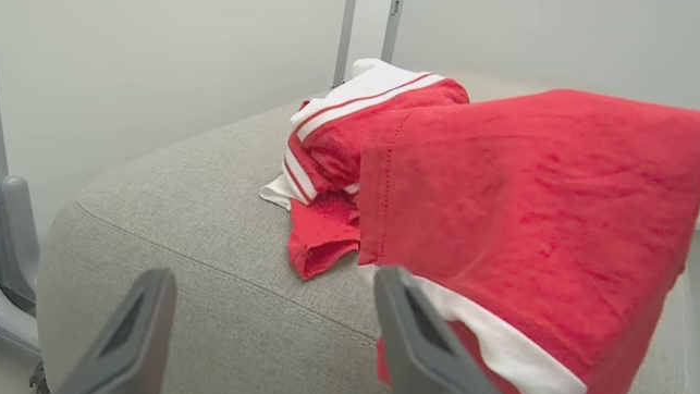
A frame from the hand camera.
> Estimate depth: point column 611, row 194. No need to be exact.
Approximately 19 cm.
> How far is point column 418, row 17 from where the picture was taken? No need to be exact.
Approximately 144 cm.
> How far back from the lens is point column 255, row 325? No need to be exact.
Approximately 37 cm.
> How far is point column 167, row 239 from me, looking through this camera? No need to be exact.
Approximately 42 cm.
